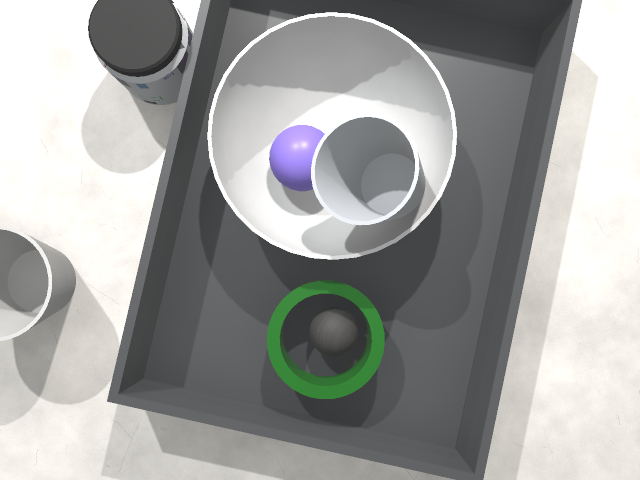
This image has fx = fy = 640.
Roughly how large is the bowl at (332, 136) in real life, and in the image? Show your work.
Physical span ≈ 19.7 cm
Opposite edges: (244, 48), (419, 222)
Span in pixels = √((419 − 244)² + (222 − 48)²) = 247 px
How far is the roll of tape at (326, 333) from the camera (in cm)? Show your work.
Physical span ≈ 9.7 cm
Opposite edges: (326, 280), (326, 398)
Span in pixels = 398 − 280 = 118 px
Depth = focal length × physical span ÷ span in pixels = 640 × 9.7 ÷ 118 = 52.6 cm
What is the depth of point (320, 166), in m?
0.486
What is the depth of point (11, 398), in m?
0.572
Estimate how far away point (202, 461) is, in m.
0.570
